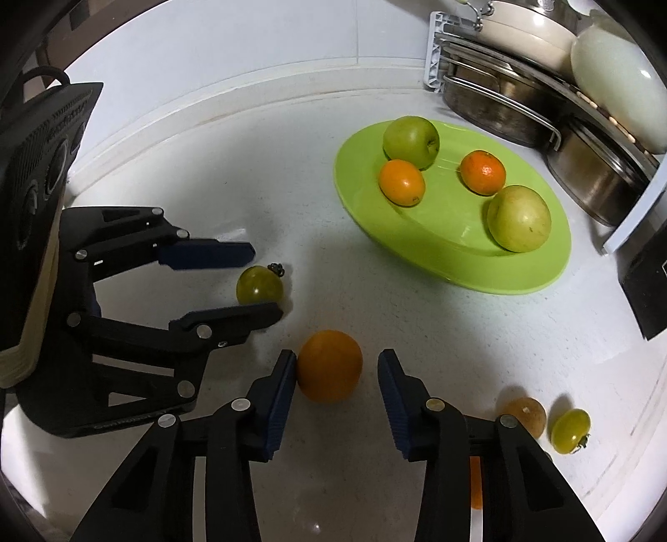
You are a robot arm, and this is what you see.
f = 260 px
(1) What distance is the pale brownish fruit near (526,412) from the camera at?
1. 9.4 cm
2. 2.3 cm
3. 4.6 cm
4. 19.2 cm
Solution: 1
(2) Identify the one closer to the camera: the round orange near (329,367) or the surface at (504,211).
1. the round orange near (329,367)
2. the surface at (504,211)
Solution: 1
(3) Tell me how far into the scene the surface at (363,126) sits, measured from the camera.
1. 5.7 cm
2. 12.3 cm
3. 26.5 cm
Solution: 3
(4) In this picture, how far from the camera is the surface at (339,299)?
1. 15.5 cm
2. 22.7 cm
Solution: 1
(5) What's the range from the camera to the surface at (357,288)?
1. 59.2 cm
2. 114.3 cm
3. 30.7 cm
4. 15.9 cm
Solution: 4
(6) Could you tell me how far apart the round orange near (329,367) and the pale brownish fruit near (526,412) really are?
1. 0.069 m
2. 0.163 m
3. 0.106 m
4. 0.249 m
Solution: 3
